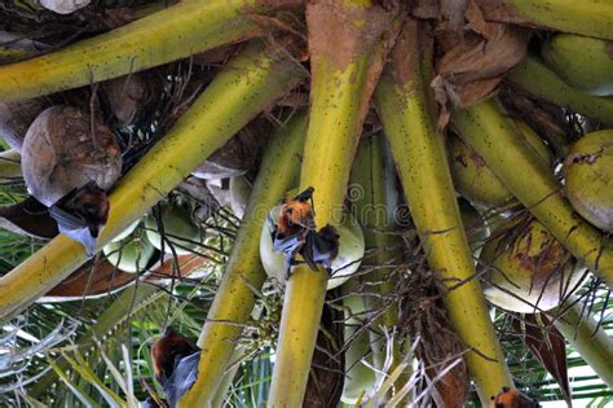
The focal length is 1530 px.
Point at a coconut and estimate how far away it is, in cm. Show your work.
Position in the image: (528, 268)
Edge pixels: (481, 254), (578, 285)
Apparent size = √((578 - 481)² + (285 - 254)²) = 102 px
Physical size ≈ 21.0 cm
Distance from the camera = focal length × physical size / apparent size = 1530 × 21.0 / 102 = 315.0 cm
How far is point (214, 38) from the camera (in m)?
3.092
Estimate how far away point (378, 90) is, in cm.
318.8
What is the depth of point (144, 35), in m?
2.982
